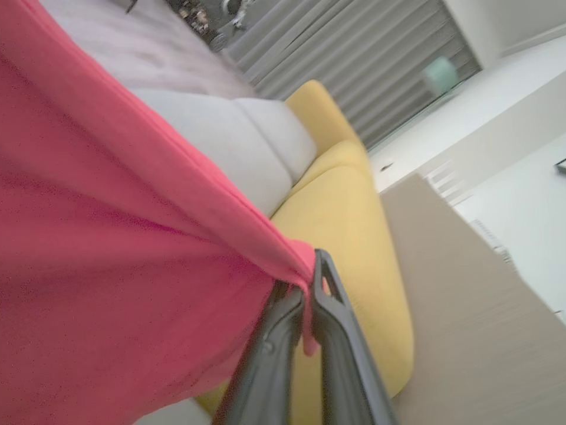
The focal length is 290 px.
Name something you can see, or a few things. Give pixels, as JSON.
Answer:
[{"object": "red garment", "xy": [73, 236]}]

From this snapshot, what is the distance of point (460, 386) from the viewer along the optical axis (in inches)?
17.40

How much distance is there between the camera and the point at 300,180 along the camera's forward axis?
1702 mm

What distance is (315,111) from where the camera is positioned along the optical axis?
8.741 ft

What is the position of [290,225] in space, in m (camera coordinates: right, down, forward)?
(0.022, 0.037, 0.798)

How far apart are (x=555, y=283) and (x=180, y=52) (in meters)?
2.596

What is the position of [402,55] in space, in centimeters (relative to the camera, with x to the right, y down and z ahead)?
(127.9, -167.3, 312.2)

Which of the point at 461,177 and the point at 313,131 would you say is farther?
the point at 313,131

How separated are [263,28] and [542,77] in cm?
276.7

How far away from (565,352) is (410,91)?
3.367 metres

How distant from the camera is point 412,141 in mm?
2237

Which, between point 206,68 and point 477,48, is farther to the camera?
point 477,48

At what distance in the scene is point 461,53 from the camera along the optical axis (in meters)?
3.002

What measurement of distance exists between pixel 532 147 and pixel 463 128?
1.182ft

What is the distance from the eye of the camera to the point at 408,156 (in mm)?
1929

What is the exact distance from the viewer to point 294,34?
3.286 metres

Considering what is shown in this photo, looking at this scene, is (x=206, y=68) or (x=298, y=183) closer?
(x=298, y=183)

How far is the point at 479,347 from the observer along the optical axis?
476 millimetres
